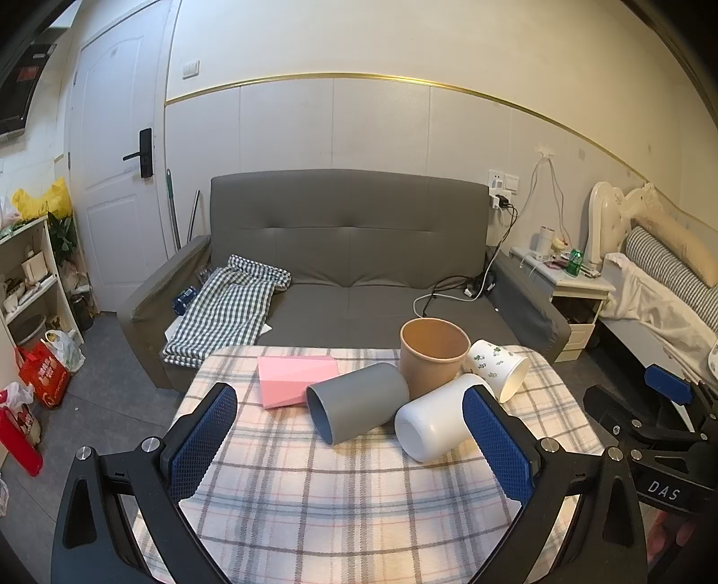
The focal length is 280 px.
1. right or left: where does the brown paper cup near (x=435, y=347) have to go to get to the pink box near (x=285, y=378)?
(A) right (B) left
(B) left
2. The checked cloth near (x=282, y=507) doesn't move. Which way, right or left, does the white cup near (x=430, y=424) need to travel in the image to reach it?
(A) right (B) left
(B) left
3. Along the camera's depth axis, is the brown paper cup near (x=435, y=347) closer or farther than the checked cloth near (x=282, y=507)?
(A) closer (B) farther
(B) farther
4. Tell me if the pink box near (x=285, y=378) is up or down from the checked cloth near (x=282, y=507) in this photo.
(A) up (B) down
(A) up
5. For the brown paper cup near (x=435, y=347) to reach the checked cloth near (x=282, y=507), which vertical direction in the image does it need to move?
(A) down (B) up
(A) down
